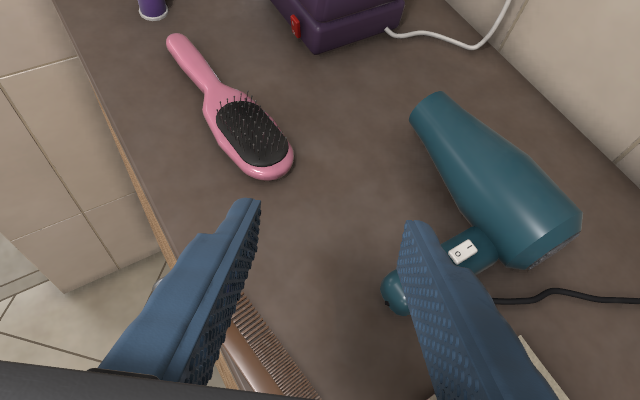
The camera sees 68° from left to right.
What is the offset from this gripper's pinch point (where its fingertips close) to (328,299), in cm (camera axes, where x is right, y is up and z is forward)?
(0.3, -7.5, 22.2)

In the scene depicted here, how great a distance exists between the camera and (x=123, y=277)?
51.80 inches

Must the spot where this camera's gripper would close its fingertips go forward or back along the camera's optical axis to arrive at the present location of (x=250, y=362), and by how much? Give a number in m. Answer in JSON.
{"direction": "forward", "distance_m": 0.182}

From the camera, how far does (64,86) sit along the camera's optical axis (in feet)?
2.541

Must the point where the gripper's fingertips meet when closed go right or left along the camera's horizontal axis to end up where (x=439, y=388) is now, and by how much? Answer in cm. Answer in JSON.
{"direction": "right", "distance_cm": 2.8}

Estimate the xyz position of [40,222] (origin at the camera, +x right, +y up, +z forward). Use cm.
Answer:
(-59.1, -4.8, 100.1)

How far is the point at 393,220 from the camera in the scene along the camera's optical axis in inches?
18.88

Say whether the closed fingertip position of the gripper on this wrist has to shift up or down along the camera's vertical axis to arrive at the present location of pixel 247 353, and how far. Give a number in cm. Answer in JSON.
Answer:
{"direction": "down", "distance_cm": 11.2}

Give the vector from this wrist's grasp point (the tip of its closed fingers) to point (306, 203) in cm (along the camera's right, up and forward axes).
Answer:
(-1.8, 1.2, 27.1)

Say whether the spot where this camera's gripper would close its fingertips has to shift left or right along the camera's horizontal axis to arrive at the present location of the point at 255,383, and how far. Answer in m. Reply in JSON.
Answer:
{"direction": "left", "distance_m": 0.057}

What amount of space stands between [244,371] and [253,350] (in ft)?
0.060

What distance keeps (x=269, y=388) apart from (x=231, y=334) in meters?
0.055

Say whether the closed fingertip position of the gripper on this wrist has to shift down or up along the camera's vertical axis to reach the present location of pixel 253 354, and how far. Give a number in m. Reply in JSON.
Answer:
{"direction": "down", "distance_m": 0.113}

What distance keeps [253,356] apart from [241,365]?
0.039 ft

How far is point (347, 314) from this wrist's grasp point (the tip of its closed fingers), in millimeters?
234

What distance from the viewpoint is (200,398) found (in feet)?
0.237

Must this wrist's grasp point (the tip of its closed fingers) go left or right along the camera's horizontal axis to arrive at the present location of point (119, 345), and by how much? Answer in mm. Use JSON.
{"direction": "left", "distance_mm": 46}

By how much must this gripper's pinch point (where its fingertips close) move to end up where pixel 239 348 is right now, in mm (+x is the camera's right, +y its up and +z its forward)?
(-72, -109, 187)

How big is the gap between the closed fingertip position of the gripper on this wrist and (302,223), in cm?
26.0

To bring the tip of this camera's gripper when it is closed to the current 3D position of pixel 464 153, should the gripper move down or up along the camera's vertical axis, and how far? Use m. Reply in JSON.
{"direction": "up", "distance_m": 0.059}
